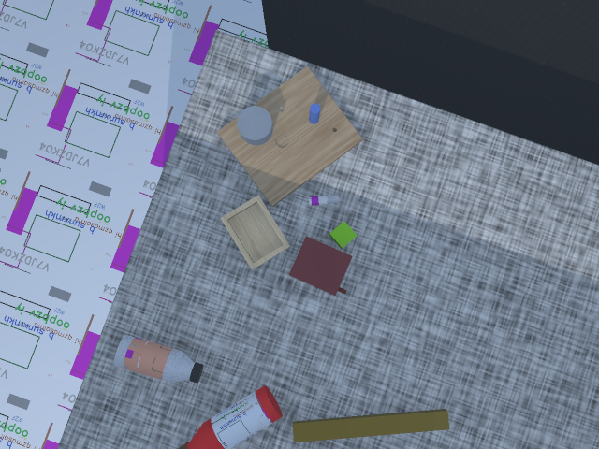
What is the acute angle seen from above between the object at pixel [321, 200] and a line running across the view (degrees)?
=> 6
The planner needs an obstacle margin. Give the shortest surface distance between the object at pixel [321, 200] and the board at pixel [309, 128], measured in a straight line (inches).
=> 0.9
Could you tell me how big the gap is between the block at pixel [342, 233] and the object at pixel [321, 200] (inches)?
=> 1.3
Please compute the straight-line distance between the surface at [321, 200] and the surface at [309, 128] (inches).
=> 4.7
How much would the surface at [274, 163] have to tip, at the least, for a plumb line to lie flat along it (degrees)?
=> 90
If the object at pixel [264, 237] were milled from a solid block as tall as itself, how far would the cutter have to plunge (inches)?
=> 0.6
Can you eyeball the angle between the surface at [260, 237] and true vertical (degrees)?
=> 90
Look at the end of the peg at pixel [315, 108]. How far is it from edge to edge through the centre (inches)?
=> 0.6
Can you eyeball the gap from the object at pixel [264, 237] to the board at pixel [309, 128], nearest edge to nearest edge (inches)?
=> 0.3
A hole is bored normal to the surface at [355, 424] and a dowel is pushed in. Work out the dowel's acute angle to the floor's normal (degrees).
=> 0
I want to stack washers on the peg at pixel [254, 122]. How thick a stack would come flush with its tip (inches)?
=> 1.5
